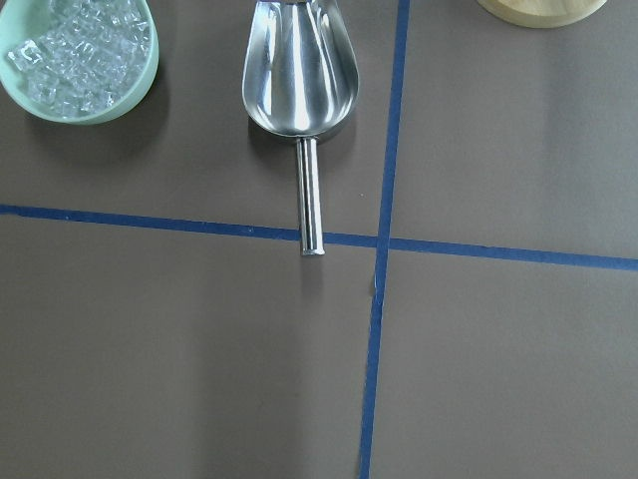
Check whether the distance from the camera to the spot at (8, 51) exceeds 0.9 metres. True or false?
False.
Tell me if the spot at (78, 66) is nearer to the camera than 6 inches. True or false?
False.
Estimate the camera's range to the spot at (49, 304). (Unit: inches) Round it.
16 inches.
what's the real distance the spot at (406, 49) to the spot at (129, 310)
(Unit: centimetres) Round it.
About 34 centimetres apart.
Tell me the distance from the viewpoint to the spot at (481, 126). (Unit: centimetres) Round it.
About 41 centimetres.
